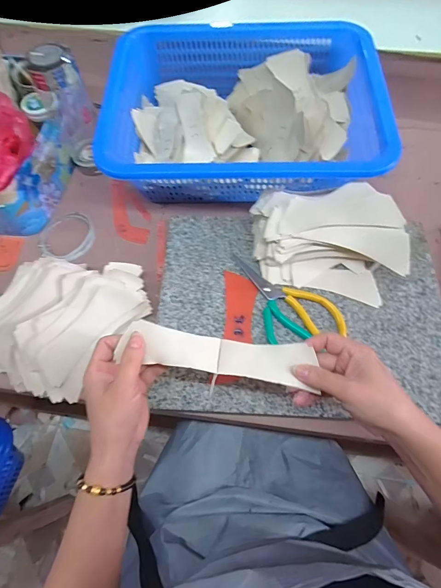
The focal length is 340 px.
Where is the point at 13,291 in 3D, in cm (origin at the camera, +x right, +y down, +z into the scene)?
(-28.5, -0.4, 46.9)

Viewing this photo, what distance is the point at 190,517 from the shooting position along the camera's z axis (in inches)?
17.59

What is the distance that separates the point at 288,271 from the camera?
1.609 feet

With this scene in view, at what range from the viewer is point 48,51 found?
1.505 ft

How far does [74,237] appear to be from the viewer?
57.2cm

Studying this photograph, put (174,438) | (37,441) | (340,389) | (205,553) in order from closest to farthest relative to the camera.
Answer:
(340,389) < (205,553) < (174,438) < (37,441)

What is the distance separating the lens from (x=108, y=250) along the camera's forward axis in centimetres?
55.6

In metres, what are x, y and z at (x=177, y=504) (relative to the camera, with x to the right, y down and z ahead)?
(-0.060, 0.299, 0.483)

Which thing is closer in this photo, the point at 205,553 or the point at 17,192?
the point at 205,553

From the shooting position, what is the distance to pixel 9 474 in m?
0.597

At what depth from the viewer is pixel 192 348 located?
363 millimetres

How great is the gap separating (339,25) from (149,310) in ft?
1.913

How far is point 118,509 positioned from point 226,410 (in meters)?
0.158

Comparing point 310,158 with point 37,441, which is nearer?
point 310,158

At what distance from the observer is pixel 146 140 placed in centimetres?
59.8

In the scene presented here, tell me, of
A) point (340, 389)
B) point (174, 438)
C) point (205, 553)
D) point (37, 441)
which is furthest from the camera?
point (37, 441)

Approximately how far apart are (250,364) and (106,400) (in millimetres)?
146

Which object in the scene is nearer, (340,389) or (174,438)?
(340,389)

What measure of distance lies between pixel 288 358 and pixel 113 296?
0.872ft

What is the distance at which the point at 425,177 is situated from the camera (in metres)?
0.596

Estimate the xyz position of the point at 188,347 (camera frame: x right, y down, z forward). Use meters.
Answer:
(-0.034, 0.057, 0.364)

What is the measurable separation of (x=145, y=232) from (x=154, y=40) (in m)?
0.353

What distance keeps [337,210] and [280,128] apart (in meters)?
0.213
